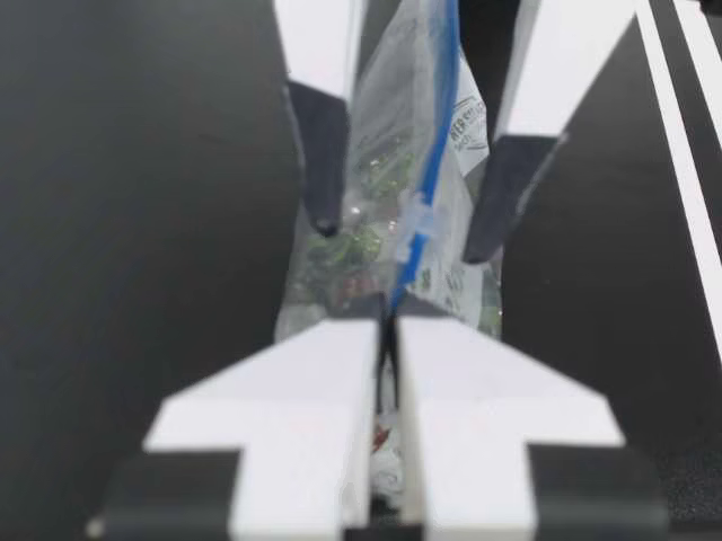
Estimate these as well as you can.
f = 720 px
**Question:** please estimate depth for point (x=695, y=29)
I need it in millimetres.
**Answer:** about 456 millimetres

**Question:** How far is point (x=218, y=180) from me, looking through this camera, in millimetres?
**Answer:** about 351 millimetres

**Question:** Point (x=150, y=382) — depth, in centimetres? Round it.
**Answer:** about 28 centimetres

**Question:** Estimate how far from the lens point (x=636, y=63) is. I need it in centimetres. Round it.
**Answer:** about 43 centimetres

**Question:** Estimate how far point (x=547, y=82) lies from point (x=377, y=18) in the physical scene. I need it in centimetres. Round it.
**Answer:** about 35 centimetres

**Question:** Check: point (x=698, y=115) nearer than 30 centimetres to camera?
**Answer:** no

